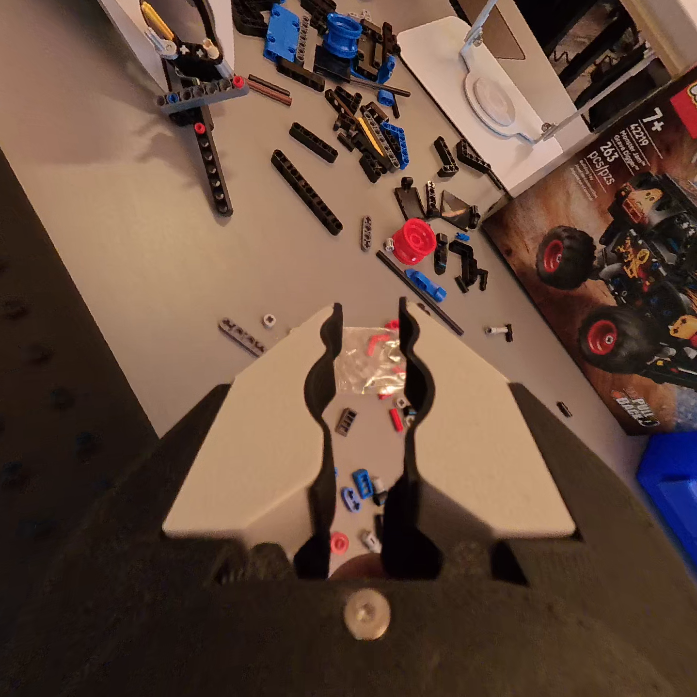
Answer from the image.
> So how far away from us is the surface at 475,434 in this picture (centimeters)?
It's roughly 7.9 cm from the lens.
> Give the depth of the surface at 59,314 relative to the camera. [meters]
The surface at 59,314 sits about 0.185 m away.
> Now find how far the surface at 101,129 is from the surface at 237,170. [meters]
0.076 m or so.
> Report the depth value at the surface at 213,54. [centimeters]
It's 21.9 cm away.
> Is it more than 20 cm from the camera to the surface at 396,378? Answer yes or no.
Yes.
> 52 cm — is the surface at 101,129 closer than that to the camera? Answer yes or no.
Yes.
